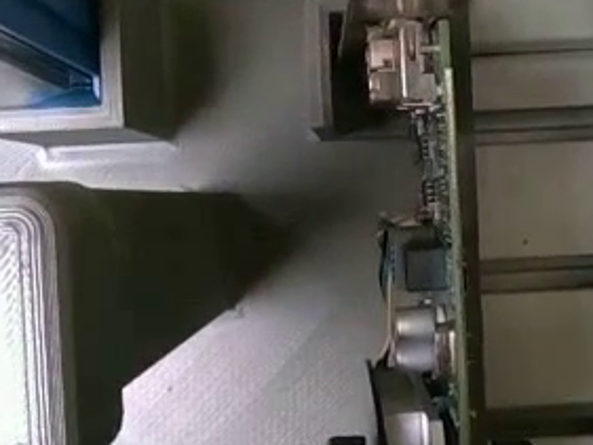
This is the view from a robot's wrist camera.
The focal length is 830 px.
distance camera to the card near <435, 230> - 14.2cm.
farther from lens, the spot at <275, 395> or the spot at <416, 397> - The spot at <275, 395>.
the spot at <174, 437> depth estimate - 22.0cm.
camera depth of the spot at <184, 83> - 21.8cm.
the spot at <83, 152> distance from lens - 22.1cm.
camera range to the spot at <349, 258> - 21.5cm.
